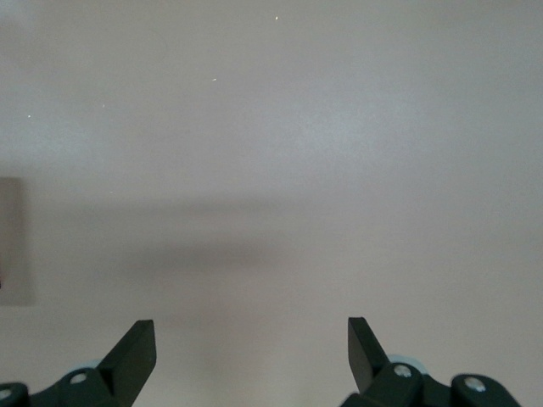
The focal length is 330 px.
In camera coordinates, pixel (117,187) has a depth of 61 cm.
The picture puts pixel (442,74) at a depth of 56 cm.
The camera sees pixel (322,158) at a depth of 59 cm.
